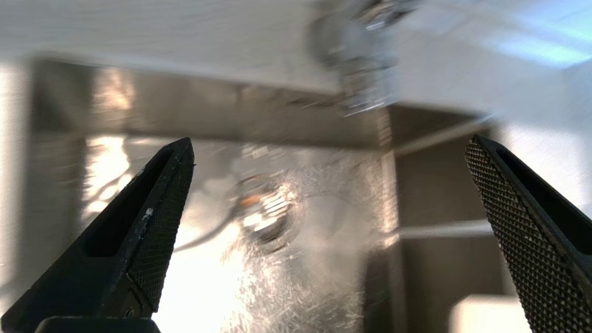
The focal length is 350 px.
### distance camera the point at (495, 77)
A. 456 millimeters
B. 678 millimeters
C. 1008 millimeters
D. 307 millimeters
A

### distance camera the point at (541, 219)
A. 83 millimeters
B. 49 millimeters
A

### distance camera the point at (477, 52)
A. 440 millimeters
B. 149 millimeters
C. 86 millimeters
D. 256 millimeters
A

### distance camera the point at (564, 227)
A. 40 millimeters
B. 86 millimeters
B

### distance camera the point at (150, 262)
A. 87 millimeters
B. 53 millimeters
A

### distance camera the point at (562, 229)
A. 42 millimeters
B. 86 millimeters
B

